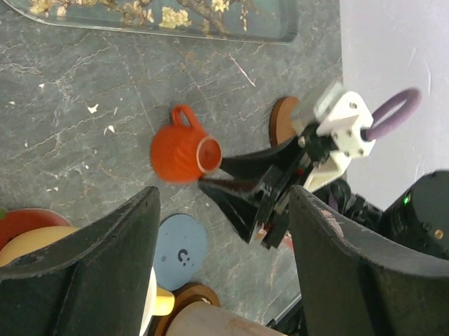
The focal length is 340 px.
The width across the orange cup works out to 0.066 meters.
